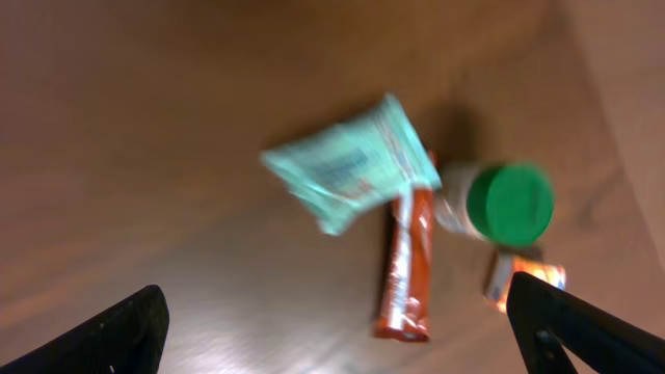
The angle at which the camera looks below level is 74°.
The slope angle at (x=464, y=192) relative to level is 88°.
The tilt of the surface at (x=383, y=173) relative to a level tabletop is 3°.
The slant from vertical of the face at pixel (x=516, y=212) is 89°.
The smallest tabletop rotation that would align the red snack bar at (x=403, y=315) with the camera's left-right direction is 90°.
